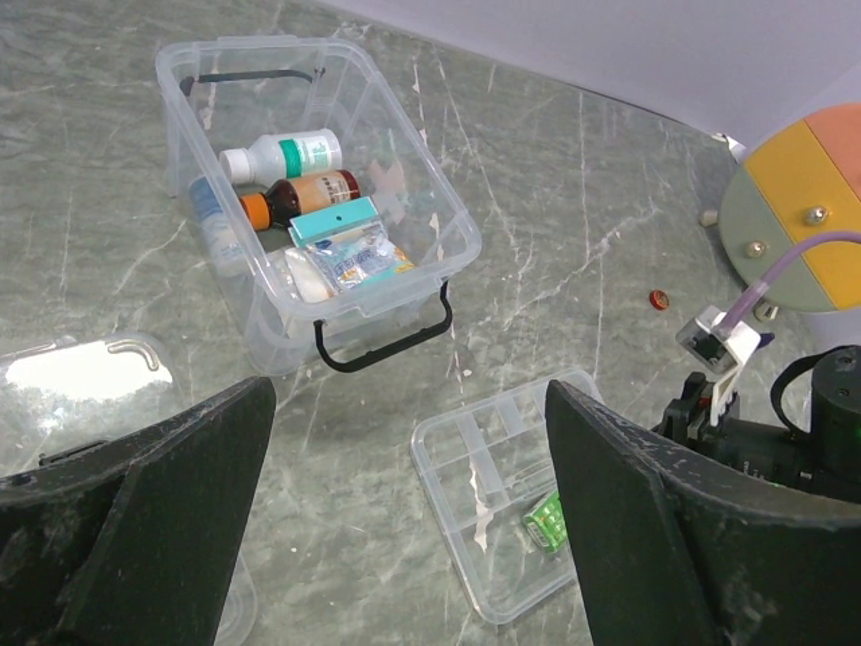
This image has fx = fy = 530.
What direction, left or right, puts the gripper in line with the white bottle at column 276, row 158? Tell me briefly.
Left for the white bottle at column 276, row 158.
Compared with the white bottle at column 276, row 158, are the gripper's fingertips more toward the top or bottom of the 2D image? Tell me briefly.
The gripper's fingertips are closer to the bottom edge than the white bottle at column 276, row 158.
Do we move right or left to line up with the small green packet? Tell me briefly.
Hmm, right.
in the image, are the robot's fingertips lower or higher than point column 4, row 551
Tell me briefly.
In the image, the robot's fingertips appear higher than point column 4, row 551.
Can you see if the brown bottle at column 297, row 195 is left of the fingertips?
Yes.
